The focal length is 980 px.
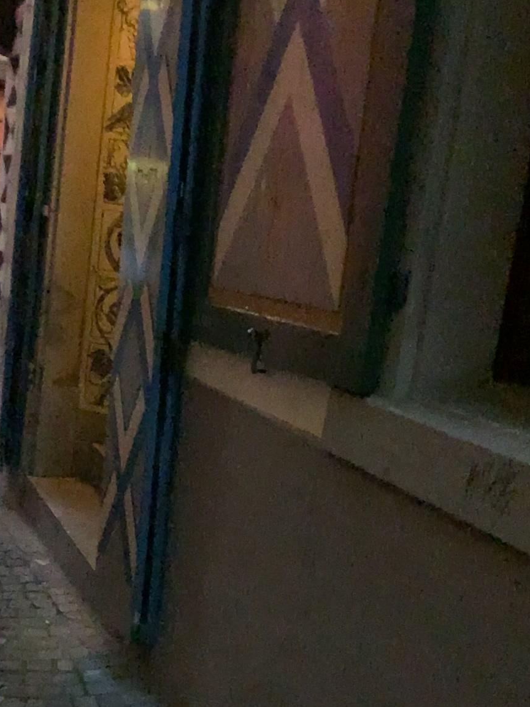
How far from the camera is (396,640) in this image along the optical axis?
1.74m

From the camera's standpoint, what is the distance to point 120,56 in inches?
179

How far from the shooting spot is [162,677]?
2829mm

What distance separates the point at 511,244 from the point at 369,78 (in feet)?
1.38

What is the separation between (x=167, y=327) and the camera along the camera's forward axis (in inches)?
107

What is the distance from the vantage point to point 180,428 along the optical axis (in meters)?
2.74

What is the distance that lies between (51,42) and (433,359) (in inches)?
125

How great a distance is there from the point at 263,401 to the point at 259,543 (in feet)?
1.11

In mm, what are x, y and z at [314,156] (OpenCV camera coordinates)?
(102, -411, 2101)

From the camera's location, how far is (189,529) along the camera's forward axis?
8.76ft

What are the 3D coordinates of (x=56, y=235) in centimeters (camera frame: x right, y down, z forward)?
(-96, -55, 450)

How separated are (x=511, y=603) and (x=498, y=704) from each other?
0.53ft

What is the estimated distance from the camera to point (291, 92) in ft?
7.25

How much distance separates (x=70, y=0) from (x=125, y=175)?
1.84 m

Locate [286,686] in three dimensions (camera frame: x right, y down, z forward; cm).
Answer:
(5, 73, 209)

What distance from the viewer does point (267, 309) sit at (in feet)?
7.53

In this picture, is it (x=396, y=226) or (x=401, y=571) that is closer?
(x=401, y=571)

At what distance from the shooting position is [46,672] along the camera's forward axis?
2959mm

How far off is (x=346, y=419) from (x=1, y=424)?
3.10 meters
